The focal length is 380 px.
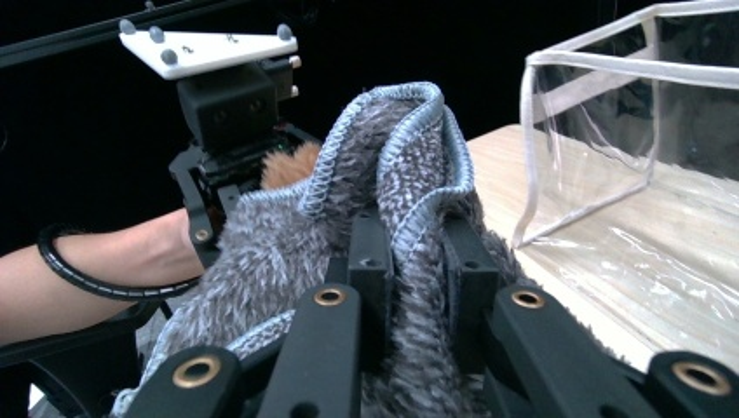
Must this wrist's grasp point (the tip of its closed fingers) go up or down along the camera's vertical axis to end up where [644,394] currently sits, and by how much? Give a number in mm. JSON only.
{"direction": "down", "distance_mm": 20}

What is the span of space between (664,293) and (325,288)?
371 mm

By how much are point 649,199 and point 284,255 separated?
19.23 inches

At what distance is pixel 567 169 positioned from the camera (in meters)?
0.399

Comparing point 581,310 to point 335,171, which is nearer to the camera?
point 335,171

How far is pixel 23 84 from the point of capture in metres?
0.769

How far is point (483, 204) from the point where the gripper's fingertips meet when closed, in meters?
0.428

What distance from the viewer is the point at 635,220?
0.413 meters

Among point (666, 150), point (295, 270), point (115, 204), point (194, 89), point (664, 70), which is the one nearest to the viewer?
point (295, 270)

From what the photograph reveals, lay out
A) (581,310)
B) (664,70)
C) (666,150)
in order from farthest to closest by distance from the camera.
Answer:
(666,150) → (581,310) → (664,70)

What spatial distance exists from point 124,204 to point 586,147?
3.253 ft

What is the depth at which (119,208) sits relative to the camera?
0.930m

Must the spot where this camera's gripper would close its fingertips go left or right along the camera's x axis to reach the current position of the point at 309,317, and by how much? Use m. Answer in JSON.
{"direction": "left", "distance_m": 0.019}

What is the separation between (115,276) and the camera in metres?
0.332

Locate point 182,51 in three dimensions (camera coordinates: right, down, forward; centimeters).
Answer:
(-9.1, -7.7, 18.4)

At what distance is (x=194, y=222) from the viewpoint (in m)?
0.183

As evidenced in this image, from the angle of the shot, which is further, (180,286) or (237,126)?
(180,286)

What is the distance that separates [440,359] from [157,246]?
316mm

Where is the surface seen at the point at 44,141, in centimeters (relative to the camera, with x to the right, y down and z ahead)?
(-70.9, -14.6, 82.0)

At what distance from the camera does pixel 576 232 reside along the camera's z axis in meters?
0.420

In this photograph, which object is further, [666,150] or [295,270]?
[666,150]

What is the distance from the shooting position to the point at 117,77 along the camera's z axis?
0.827 m

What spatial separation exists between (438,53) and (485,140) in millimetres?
522

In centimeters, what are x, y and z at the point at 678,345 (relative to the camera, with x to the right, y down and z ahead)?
(23.3, 10.3, 28.3)

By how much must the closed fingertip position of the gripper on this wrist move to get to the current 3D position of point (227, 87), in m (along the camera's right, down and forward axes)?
(-0.080, -0.067, 0.078)

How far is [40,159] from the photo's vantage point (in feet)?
2.718

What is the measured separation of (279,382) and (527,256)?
401mm
